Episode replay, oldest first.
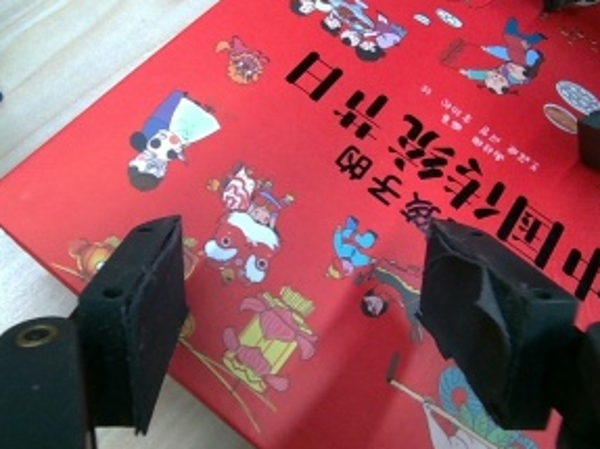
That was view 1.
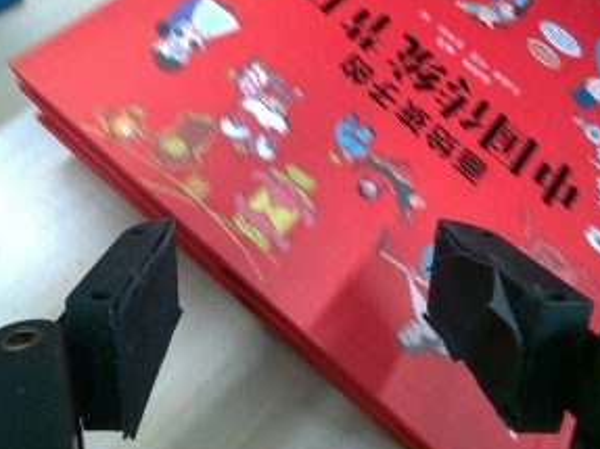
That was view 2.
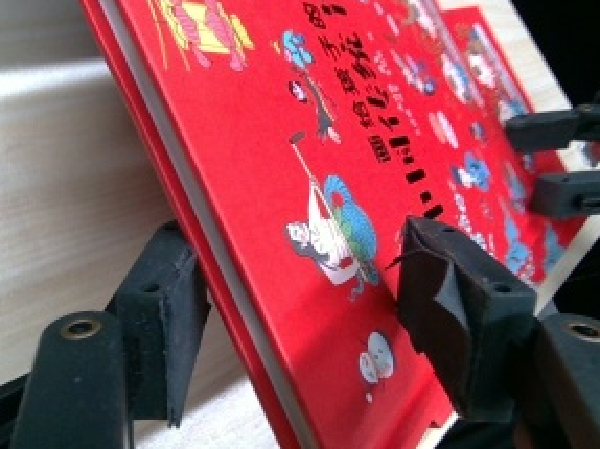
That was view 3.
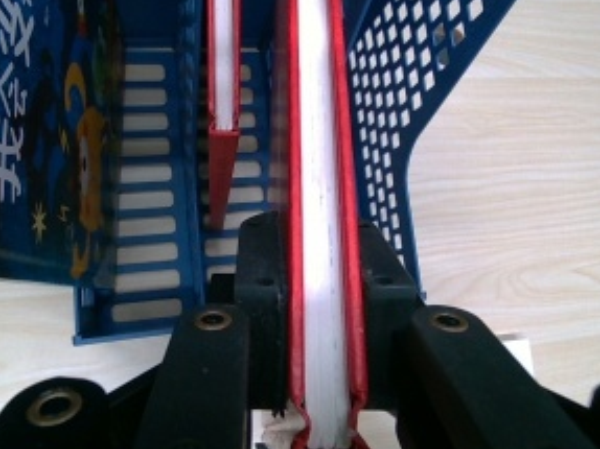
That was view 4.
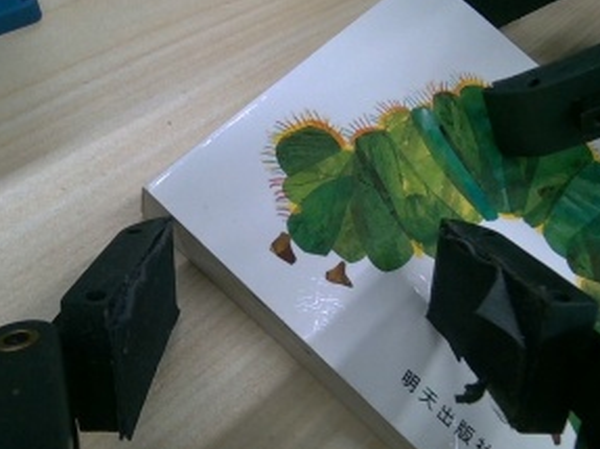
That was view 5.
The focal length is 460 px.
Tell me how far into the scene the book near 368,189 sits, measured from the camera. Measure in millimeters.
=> It's roughly 104 millimeters from the lens.
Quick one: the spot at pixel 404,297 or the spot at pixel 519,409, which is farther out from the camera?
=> The spot at pixel 404,297 is deeper.
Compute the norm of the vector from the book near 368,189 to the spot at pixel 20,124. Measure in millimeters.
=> ~88 millimeters
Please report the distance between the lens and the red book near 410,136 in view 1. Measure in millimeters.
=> Its depth is about 135 millimeters.
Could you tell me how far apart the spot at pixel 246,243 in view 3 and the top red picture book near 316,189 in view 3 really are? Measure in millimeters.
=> About 33 millimeters.
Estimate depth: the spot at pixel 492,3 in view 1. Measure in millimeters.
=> Its depth is about 163 millimeters.
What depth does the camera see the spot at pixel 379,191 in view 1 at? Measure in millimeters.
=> Looks like 126 millimeters.
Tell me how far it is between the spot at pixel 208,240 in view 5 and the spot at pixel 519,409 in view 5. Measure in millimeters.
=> About 59 millimeters.
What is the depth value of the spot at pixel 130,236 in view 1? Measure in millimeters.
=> Approximately 82 millimeters.
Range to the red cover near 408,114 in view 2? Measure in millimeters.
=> Its depth is about 141 millimeters.
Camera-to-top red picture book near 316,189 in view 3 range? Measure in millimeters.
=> It's 112 millimeters away.
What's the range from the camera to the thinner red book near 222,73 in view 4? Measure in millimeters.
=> It's about 164 millimeters away.
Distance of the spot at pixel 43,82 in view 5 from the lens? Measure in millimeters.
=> Close to 116 millimeters.
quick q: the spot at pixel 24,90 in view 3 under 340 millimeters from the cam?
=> yes
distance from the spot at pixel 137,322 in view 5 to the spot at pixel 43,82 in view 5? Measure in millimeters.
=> Somewhere around 82 millimeters.
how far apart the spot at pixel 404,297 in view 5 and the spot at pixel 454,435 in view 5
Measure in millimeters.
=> They're about 28 millimeters apart.
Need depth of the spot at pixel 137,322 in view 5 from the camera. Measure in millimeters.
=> Maybe 70 millimeters.
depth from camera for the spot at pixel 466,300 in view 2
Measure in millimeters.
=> Around 86 millimeters.
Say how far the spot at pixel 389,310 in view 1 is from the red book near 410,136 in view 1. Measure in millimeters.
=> Best guess: 52 millimeters.
